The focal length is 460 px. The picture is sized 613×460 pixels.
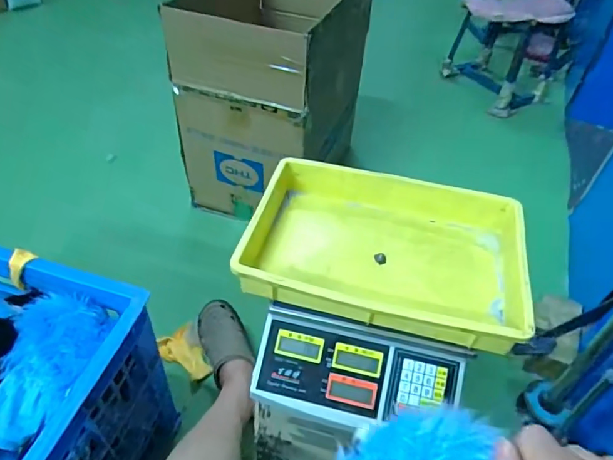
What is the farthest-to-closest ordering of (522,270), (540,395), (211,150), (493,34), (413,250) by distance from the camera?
(493,34) → (211,150) → (540,395) → (413,250) → (522,270)

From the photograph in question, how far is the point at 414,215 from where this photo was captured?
0.71m

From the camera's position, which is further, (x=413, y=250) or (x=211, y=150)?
(x=211, y=150)

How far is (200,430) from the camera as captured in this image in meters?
0.76

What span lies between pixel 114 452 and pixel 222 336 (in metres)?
0.33

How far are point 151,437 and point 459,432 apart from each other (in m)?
0.69

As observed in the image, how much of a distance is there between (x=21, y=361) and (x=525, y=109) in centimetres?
212.0

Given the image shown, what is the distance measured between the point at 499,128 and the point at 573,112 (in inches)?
11.57

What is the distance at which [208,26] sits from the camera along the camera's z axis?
3.364 ft

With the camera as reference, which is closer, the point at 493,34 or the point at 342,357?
the point at 342,357

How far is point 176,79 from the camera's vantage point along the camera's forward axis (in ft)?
3.74

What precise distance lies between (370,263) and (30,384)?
1.552ft

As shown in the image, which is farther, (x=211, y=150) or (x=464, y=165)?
(x=464, y=165)

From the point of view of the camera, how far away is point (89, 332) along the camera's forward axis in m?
0.66

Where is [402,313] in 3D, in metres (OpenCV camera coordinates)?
(0.116, 0.101, 0.559)

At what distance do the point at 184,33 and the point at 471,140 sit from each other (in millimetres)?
1527

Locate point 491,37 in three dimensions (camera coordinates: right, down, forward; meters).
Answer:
(0.851, -0.883, 2.131)

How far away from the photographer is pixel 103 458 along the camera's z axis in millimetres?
707

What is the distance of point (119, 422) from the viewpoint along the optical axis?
0.73 metres

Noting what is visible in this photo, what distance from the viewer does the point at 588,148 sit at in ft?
6.19

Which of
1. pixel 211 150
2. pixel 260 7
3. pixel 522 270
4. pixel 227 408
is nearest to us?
pixel 522 270

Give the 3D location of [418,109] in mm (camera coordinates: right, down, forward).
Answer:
(535, -575, 2215)

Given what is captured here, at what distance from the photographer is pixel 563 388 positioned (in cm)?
95.9
